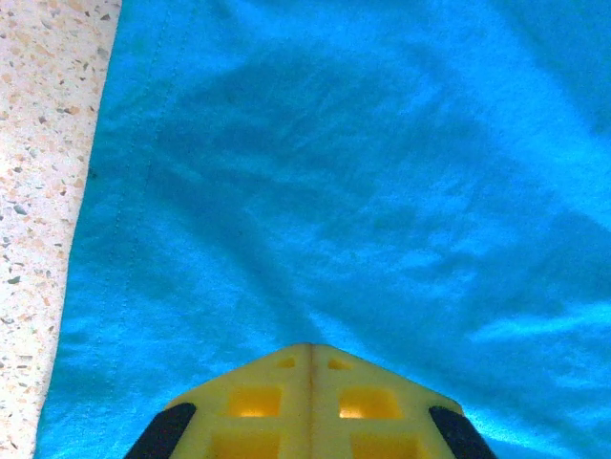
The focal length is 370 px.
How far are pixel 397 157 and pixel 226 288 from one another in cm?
8.1

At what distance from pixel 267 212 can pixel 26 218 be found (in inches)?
3.32

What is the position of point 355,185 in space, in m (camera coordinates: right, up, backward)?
(0.019, 0.016, -0.139)

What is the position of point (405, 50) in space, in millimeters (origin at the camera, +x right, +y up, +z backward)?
(36, 64, -132)

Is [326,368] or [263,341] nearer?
[326,368]

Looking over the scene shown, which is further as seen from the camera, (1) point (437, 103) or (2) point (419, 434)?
(1) point (437, 103)

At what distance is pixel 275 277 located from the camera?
14.1 centimetres

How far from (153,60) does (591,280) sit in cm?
19.5

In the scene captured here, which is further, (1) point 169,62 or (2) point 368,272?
(2) point 368,272

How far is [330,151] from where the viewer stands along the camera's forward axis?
0.135 meters

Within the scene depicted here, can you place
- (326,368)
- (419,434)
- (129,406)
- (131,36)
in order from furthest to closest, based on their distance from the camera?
(129,406) > (131,36) > (326,368) > (419,434)

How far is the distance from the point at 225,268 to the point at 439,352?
96mm

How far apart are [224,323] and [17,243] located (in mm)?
78

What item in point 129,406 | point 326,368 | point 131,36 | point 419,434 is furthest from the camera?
point 129,406

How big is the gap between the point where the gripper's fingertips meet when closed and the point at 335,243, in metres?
0.058

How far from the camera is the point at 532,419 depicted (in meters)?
0.169

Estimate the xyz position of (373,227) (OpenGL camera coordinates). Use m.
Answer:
(0.026, 0.001, -0.143)

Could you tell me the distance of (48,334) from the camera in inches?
5.41

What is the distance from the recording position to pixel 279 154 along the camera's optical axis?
13.3cm

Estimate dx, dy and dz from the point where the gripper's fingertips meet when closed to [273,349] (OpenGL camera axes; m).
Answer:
(-0.014, -0.013, -0.054)

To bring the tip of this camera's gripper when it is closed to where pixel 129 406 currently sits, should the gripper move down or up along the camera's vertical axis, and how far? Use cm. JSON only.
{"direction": "down", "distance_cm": 3.6}

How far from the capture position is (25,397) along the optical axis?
0.141m

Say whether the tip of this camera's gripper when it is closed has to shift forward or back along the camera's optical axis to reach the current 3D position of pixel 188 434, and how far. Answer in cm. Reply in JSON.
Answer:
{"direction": "back", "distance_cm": 3.8}

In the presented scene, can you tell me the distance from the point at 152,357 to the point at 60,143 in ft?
0.274

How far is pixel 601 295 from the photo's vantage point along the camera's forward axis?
0.532ft

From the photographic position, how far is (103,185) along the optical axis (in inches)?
5.03

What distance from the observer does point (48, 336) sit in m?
0.138
